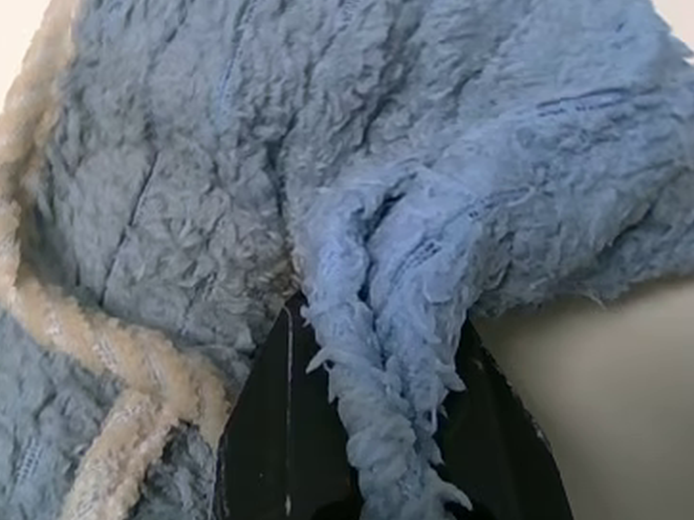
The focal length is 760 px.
What's the distance to the surface at <291, 134> from the camera position? Roughly is fine. Answer: ~10 cm.
What's the distance to the blue rag at <507, 44> from the camera position? Roughly is fine. Answer: ~10 cm.
What's the distance to the surface at <295, 69> from the camera position? Roughly is fine. Answer: ~10 cm.
What's the distance to the surface at <555, 6> from the camera position? Roughly is fine. Answer: ~10 cm.
What's the distance to the surface at <580, 174> from the camera position? Roughly is fine. Answer: ~10 cm.
What's the distance to the surface at <658, 117> from the camera position? Roughly is fine. Answer: ~10 cm.
